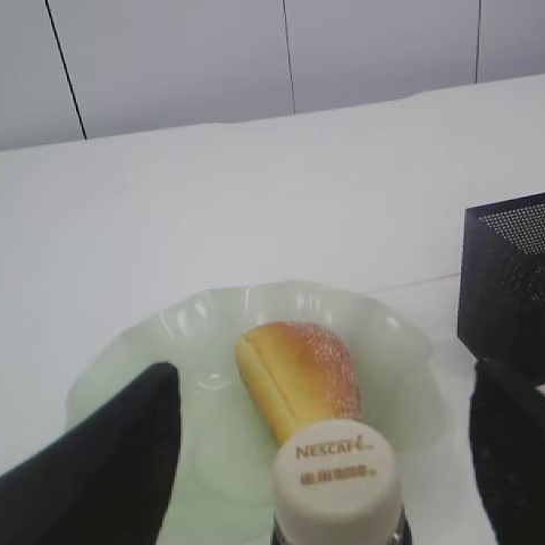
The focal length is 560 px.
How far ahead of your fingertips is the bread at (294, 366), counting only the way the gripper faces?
About 0.181 m
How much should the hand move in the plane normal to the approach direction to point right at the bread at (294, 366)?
Left: 0.015 m and down: 0.106 m
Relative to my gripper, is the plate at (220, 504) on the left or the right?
Left
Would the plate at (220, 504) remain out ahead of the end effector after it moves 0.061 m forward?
Yes
